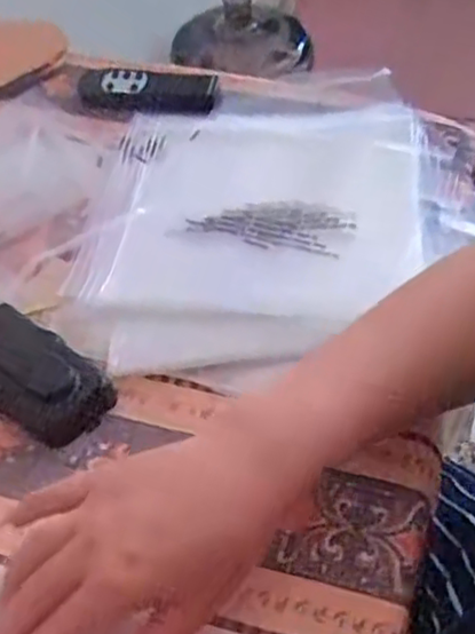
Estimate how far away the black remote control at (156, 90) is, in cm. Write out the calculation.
Opposite edges: (77, 86), (218, 95)
Real size parallel to the image plane ≈ 11.7 cm
Apparent size = √((218 - 77)² + (95 - 86)²) = 141 px
Focal length ≈ 740 px
Distance = focal length · real size / apparent size = 740 · 11.7 / 141 = 61.4 cm
